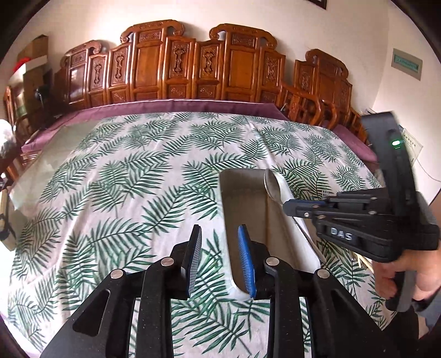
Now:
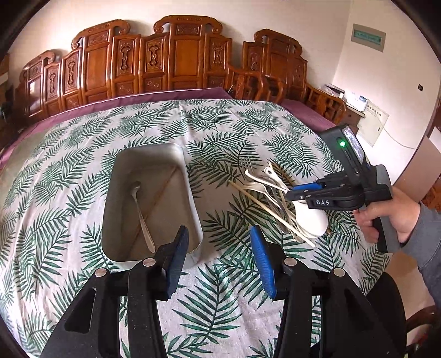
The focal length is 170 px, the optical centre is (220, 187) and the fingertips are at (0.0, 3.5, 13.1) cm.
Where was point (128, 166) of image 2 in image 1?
[223, 186]
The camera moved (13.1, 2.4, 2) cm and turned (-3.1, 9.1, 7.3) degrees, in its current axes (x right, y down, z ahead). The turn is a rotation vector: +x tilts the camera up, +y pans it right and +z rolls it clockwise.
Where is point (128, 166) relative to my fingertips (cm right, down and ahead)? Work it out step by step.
In image 1: (223, 186)
Lens distortion: too large to triangulate
Depth by eye: about 28.3 cm
Right of the camera: about -17.3 cm
Down from the camera: about -3.9 cm
From the fingertips = (right, down, depth) - fingertips = (-17.3, -3.9, 28.3) - (0.0, 3.5, 13.1) = (-17.3, -7.4, 15.2) cm
Would the fingertips close on that exact spot? no
